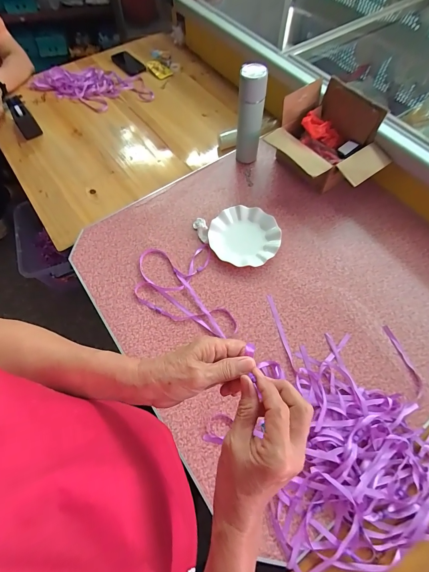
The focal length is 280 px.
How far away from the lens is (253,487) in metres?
0.243

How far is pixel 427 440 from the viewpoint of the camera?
533mm

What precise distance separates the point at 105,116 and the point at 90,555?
124.1cm

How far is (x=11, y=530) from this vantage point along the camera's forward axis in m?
0.150

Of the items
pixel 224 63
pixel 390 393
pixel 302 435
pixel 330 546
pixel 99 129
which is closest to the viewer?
pixel 302 435

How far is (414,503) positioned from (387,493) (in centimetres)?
5.1

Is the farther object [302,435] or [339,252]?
[339,252]

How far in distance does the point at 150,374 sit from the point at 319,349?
0.445 meters

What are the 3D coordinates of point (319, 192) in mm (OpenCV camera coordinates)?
(297, -266, 789)

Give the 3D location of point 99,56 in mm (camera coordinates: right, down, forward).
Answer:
(-483, -967, 1173)

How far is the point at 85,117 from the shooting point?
3.355 feet

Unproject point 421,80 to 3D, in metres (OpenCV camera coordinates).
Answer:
(1.127, -1.121, 1.515)

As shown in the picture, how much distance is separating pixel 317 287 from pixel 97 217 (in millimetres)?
632

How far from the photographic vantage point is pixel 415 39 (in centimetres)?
147.3

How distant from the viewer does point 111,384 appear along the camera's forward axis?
0.969 ft

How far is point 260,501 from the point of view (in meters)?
0.251

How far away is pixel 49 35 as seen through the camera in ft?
6.356

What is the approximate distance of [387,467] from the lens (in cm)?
50.8

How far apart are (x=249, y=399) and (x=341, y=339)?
1.390ft

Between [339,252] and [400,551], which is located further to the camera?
[339,252]

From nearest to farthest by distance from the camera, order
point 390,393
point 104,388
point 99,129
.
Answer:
point 104,388
point 390,393
point 99,129

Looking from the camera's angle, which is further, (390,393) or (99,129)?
(99,129)

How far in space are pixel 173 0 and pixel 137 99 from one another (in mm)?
430
